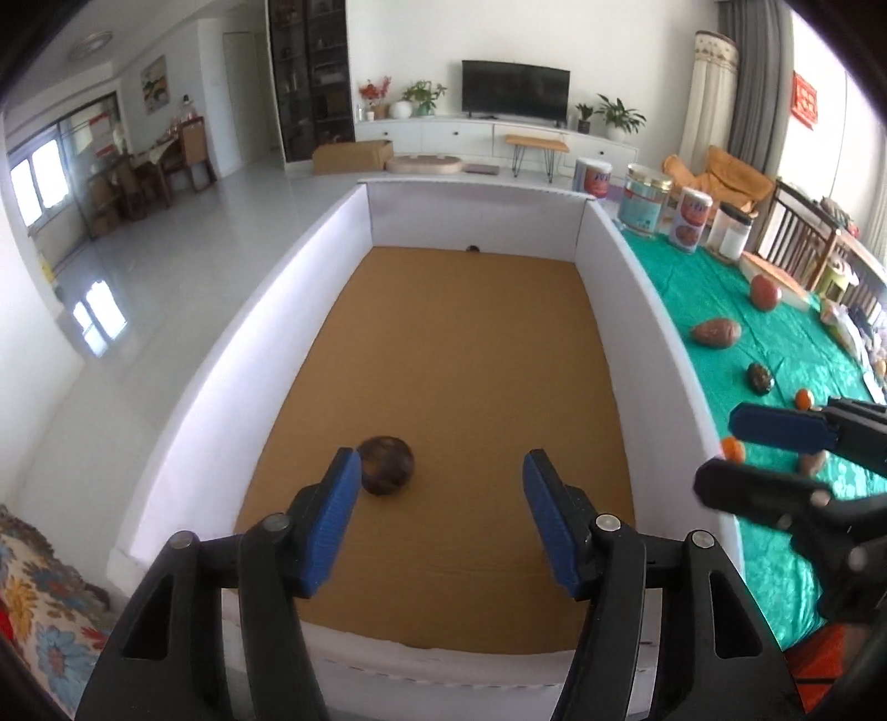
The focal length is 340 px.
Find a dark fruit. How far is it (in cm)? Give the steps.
Pixel: (385, 463)
Endpoints: (382, 435), (391, 495)
Size in pixels = √((391 - 382)² + (495 - 435)²) = 61 px
Physical size ≈ 4.0 cm
Distance from the camera = focal length × physical size / size in pixels = 340 × 4.0 / 61 = 22.3 cm
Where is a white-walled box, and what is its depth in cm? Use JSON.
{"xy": [621, 310], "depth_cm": 27.3}
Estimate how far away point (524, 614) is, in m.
0.166
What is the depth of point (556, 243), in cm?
41.2
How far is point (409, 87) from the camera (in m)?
2.173
